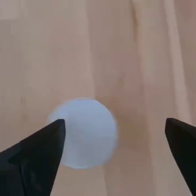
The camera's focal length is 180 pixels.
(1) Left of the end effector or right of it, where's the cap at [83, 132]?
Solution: left
